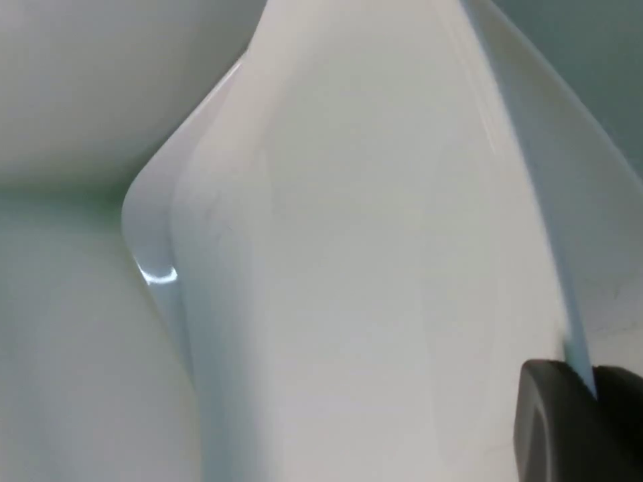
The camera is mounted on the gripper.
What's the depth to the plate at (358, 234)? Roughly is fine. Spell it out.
Twenty-seven centimetres
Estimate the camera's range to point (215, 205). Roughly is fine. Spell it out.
Thirty-three centimetres
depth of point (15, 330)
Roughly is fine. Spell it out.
Thirty centimetres
